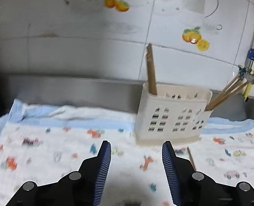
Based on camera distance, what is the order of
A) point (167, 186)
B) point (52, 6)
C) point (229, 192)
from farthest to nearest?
point (52, 6) → point (167, 186) → point (229, 192)

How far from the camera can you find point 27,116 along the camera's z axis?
1.312 feet

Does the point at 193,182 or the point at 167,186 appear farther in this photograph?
the point at 167,186

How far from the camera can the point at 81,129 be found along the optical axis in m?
0.406

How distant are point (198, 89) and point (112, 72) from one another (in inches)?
9.52

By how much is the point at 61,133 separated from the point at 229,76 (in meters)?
0.575

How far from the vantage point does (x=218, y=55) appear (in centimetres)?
44.6

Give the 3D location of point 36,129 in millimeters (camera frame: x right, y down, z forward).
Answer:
(-238, 68, 372)

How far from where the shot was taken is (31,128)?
37.1cm

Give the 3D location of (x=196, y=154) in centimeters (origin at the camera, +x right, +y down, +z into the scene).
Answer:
(18.0, 13.6, 37.9)

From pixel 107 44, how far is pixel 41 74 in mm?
207

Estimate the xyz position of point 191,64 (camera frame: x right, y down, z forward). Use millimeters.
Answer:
(196, -118, 455)

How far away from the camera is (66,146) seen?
1.137 feet

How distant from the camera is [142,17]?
373 mm

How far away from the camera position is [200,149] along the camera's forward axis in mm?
399

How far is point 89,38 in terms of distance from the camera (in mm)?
388

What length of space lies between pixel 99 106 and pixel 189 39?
1.067 ft

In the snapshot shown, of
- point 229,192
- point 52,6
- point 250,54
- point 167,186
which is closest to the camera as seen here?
point 229,192

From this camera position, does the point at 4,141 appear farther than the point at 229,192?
Yes

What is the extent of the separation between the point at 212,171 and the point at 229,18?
1.496 feet

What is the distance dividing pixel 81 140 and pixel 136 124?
0.146m

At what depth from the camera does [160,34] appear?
402 mm

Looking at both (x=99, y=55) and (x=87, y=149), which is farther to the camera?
(x=99, y=55)
